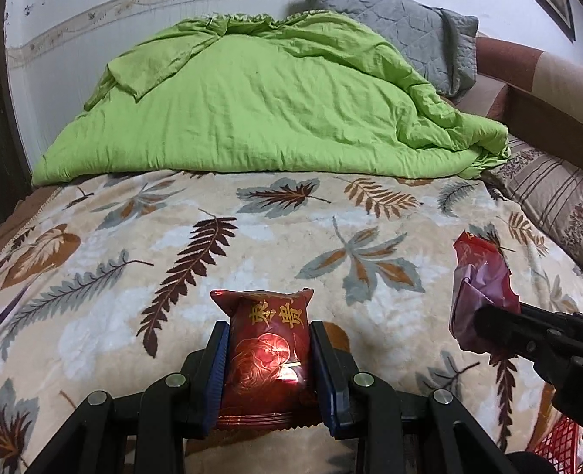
**Question:** How far is the spot at pixel (70, 193) from where the picture was taken? Use a full sentence.
**Answer:** The estimated depth of the spot at pixel (70, 193) from the camera is 43.2 cm.

**Question:** is the spot at pixel (349, 450) closer than 9 cm to the camera
**Answer:** No.

**Question:** How distant is the spot at pixel (194, 339) from the spot at pixel (110, 93)? Use a full sentence.
**Answer:** Taking depth into account, the spot at pixel (110, 93) and the spot at pixel (194, 339) are 65.6 cm apart.

**Question:** Compute the norm of the vector from the spot at pixel (70, 193) to the spot at pixel (194, 301). Use a full sentence.
**Answer:** The spot at pixel (70, 193) and the spot at pixel (194, 301) are 45.2 cm apart.

**Question:** Which is at a greater distance from the camera, the spot at pixel (194, 339) or the spot at pixel (178, 231)? Use a full sentence.
**Answer:** Between the spot at pixel (194, 339) and the spot at pixel (178, 231), the object deeper in the scene is the spot at pixel (178, 231).

**Question:** Does the camera see the spot at pixel (194, 301) at a greater distance than the spot at pixel (110, 93)?
**Answer:** No.

**Question:** Is the spot at pixel (318, 281) in excess of 20 cm from the lens?
**Answer:** Yes.

**Question:** How far apart, point to point, are the spot at pixel (318, 281) and the spot at pixel (349, 450)? Use a full sentence.
**Answer:** The distance of the spot at pixel (318, 281) from the spot at pixel (349, 450) is about 18.1 cm.

